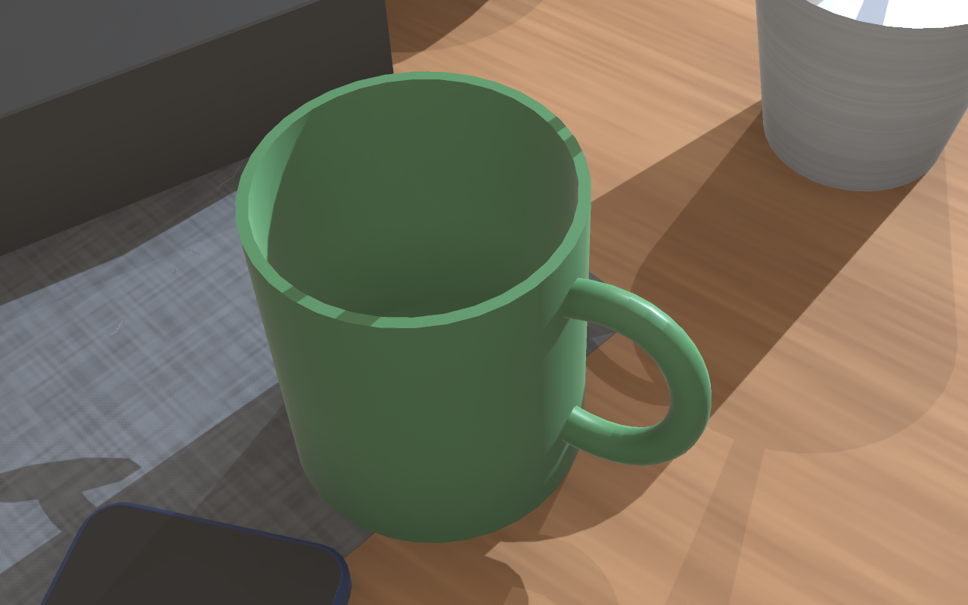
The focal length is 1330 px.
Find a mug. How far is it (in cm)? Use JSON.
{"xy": [432, 240], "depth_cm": 38.4}
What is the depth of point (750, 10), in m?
0.496
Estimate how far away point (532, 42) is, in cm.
48.9
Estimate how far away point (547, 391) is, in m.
0.327
